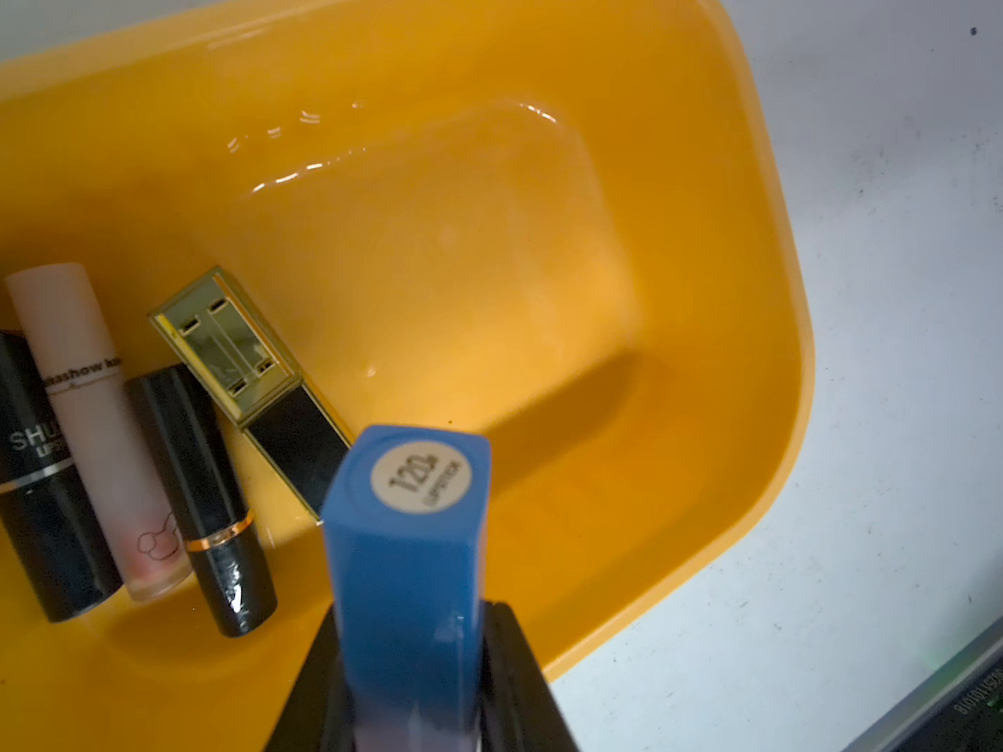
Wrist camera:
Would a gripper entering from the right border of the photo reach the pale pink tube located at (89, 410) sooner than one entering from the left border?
No.
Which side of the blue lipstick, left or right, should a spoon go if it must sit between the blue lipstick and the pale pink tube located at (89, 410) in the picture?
Left.
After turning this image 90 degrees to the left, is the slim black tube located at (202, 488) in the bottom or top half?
Bottom.
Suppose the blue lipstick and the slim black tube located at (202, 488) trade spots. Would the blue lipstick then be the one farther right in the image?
No.
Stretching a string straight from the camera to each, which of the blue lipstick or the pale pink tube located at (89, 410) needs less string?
The blue lipstick.
